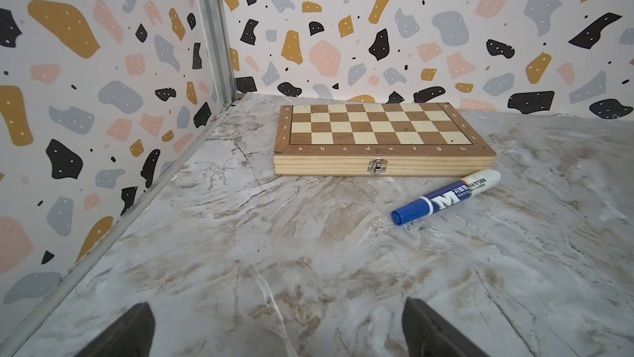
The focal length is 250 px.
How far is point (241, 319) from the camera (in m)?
0.19
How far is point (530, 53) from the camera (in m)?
0.37
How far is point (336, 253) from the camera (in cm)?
22.4
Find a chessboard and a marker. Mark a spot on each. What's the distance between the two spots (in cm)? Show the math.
Chessboard: pixel (405, 139), depth ≈ 29.5 cm
Marker: pixel (473, 184), depth ≈ 25.0 cm
Offset across the image ≈ 6.5 cm
Depth offset = 29.5 − 25.0 = 4.5 cm
Straight-line distance = √(offset across the image² + depth offset²) = √(6.5² + 4.5²) = 7.9 cm
